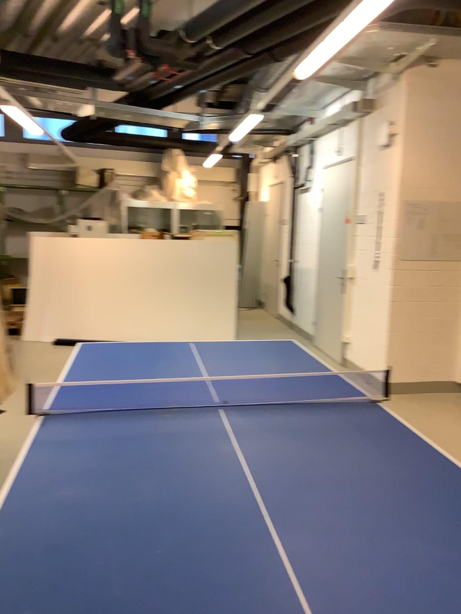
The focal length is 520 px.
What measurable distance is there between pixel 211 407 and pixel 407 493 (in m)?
0.92

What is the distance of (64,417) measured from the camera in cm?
217

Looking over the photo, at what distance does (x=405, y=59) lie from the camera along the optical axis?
14.3ft

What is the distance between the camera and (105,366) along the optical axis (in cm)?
286

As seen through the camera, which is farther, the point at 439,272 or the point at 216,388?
the point at 439,272

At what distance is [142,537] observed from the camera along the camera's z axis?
4.43 feet

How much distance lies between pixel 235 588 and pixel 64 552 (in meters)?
0.43

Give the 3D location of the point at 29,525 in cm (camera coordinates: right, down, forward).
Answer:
(-53, 58, 139)

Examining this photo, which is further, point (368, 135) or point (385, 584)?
point (368, 135)

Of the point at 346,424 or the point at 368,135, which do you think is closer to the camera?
the point at 346,424

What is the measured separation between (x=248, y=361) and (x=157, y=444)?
1218 mm

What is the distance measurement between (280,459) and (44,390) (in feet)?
3.44

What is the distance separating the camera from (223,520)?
1.44 metres

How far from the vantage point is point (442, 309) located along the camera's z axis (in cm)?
491

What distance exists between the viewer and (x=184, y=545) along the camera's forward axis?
4.35 ft

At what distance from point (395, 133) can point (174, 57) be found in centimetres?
206

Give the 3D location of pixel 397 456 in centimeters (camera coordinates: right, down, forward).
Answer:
(60, 53, 187)

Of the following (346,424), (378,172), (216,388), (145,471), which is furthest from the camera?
(378,172)

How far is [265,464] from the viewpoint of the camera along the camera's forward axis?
1.79 m

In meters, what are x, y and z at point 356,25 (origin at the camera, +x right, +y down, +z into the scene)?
(0.73, -1.65, 3.04)

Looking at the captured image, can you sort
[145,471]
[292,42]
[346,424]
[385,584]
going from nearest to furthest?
[385,584]
[145,471]
[346,424]
[292,42]

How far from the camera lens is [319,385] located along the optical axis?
8.03 feet

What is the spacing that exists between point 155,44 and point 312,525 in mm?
3843
